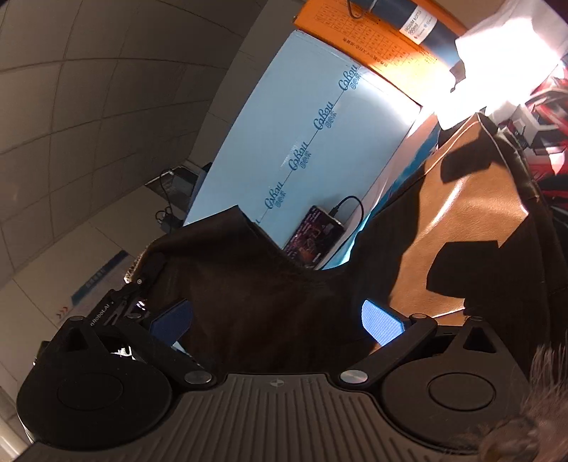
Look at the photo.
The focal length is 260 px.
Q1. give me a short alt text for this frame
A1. A robot gripper reaches toward dark fabric in a cluttered, tilted scene.

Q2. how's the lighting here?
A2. uneven, dark foreground with bright patches

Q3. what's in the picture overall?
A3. A wrist camera view of a black gripper with glowing blue-white tips over dark and tan fabric, with a pale blue printed panel, an orange perforated item and other clutter behind it.

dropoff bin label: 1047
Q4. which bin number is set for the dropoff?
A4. bin 1047

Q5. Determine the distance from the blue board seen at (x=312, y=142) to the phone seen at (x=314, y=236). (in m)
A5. The distance of the blue board seen at (x=312, y=142) from the phone seen at (x=314, y=236) is about 0.17m.

